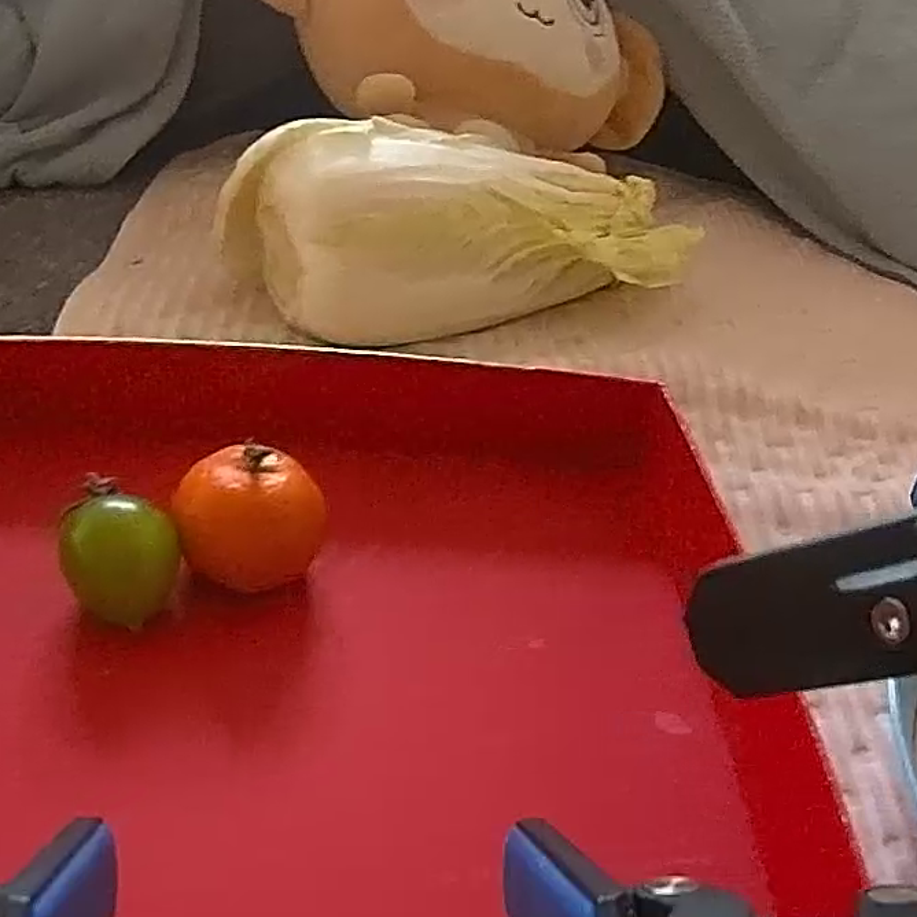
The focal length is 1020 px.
Input: How much is the width of the green tomato? Reply in plain English.
Output: To fit around the green tomato, the fingers should spread 34mm.
Input: I'd like the distance from the camera to the green tomato. Reply in plain English.
Output: Measured from the camera, the green tomato is 249mm away.
Input: distance from camera to the orange? Reply in plain English.
Output: From where the picture was taken, the orange is about 258mm away.
